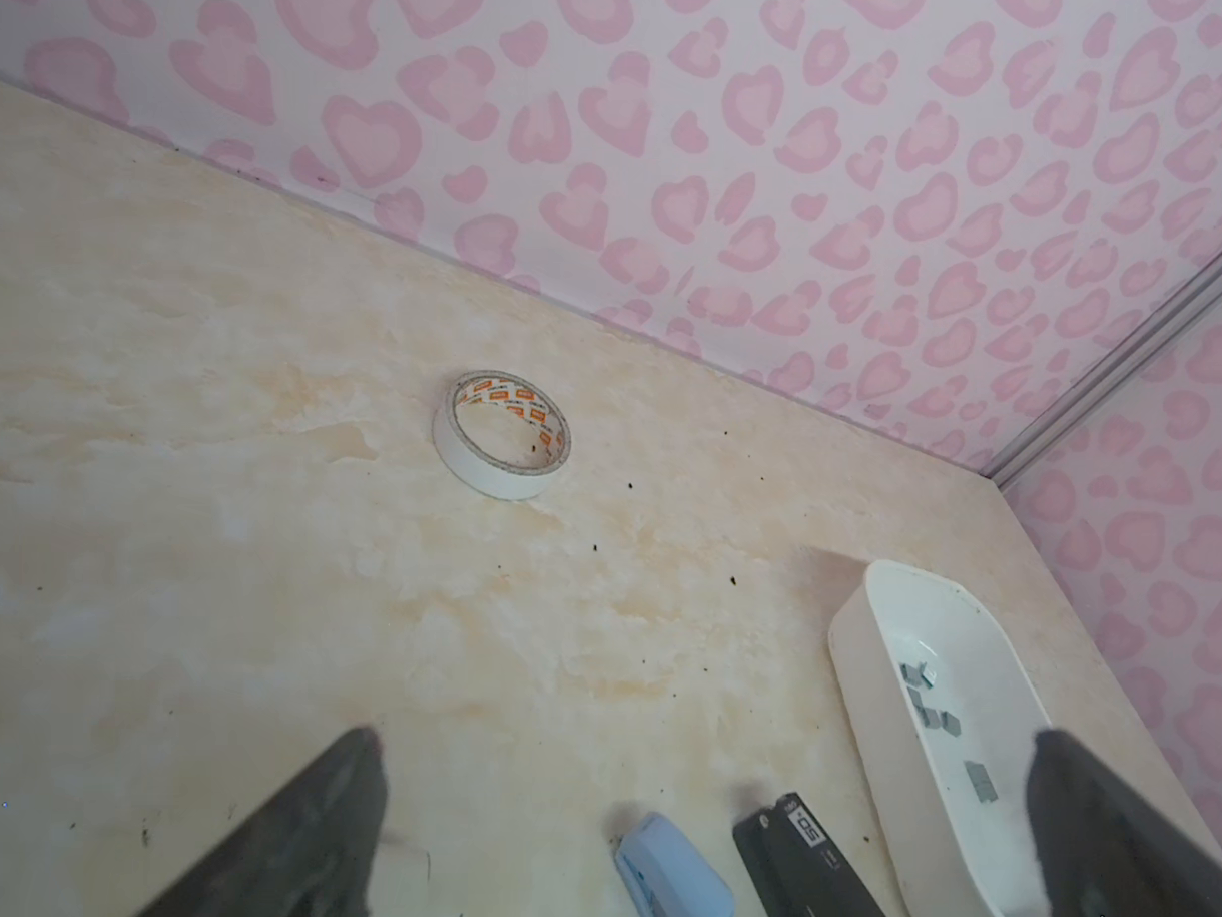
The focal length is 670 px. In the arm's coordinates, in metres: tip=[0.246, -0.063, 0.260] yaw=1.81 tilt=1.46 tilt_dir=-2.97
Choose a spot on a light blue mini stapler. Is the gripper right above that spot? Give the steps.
Light blue mini stapler: at (672, 886)
Going straight down, the gripper lands: below the picture
Error right in the picture ~ 0.133 m
Error up in the picture ~ 0.086 m
Picture right, in the arm's axes = (cos(yaw), sin(yaw)) = (cos(1.81), sin(1.81)) = (-0.237, 0.972)
Picture up, in the arm's axes = (-sin(yaw), cos(yaw)) = (-0.972, -0.237)
Move = error right * picture right + error up * picture up = 0.133 * (-0.237, 0.972) + 0.086 * (-0.972, -0.237) = (-0.115, 0.109) m
New position = tip + move = (0.246, -0.063) + (-0.115, 0.109) = (0.131, 0.046) m
Distance to move = sqrt((-0.115)**2 + 0.109**2) = 0.158 m
Lined up (within 0.02 m)? 0.158 >= 0.02, so no
